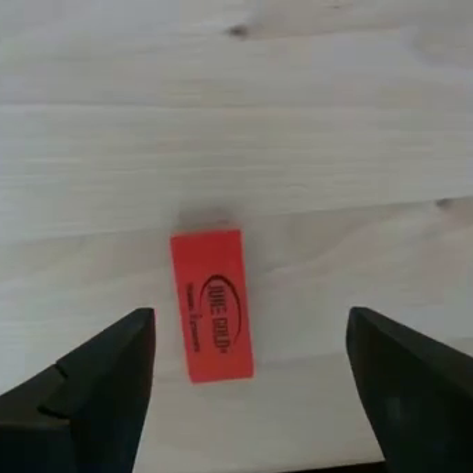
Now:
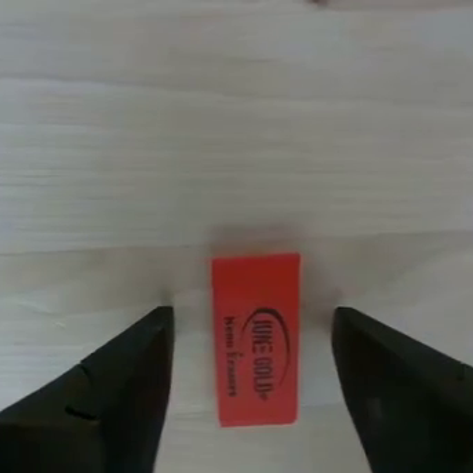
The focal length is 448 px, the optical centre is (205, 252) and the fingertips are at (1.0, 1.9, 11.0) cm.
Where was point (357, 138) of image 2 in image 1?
[278, 137]
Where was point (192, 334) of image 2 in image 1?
[160, 303]
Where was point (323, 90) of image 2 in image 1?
[249, 102]
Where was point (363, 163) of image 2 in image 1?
[284, 156]
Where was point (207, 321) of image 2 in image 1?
[171, 291]
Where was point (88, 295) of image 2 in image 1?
[73, 275]
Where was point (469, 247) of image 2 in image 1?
[380, 219]
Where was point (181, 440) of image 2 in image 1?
[160, 397]
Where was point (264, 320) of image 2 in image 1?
[217, 286]
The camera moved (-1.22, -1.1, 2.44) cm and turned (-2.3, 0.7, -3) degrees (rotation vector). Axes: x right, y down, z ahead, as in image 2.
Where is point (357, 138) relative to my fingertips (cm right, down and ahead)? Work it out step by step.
Same point in image 1: (278, 137)
Lens distortion: small
With the camera's turn undone = (278, 137) rotated by (2.3, -0.7, 3) degrees = (280, 122)
Disparity in x = 280 - 357 = -77 px
Pixels from centre = 280 - 205 = 75 px
Depth = (focal length * move right - pixels from centre * move ahead) / disparity = (448 * (-1.22) - 75 * 2.44) / (-77) = (-546.56 - 183) / (-77) = -729.56 / (-77) = 9.5 cm
Right of the camera = (x - centre x) * depth / focal length = (357 - 205) * 9.5 / 448 = 3.2 cm
Down from the camera = (y - centre y) * depth / focal length = (138 - 252) * 9.5 / 448 = -2.4 cm
From the fingertips = (right, down, depth) - fingertips = (3.2, -2.4, 9.5) - (1.0, 1.9, 11.0) = (2.2, -4.3, -1.5) cm
Is that point where the fingertips would close? no
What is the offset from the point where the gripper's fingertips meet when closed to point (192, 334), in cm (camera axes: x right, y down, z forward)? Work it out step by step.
Same point in image 1: (160, 303)
Lens distortion: small
With the camera's turn undone = (160, 303) rotated by (2.3, -0.7, 3) degrees = (153, 282)
Disparity in y = 282 - 334 = -52 px
Pixels from centre = 282 - 252 = 30 px
Depth = (focal length * move down - pixels from centre * move ahead) / disparity = (448 * (-1.1) - 30 * 2.44) / (-52) = (-492.8 - 73.2) / (-52) = -566 / (-52) = 10.9 cm
Right of the camera = (x - centre x) * depth / focal length = (192 - 205) * 10.9 / 448 = -0.3 cm
Down from the camera = (y - centre y) * depth / focal length = (334 - 252) * 10.9 / 448 = 2.0 cm
From the fingertips = (right, down, depth) - fingertips = (-0.3, 2.0, 10.9) - (1.0, 1.9, 11.0) = (-1.3, 0.1, -0.1) cm
Is that point where the fingertips would close? yes
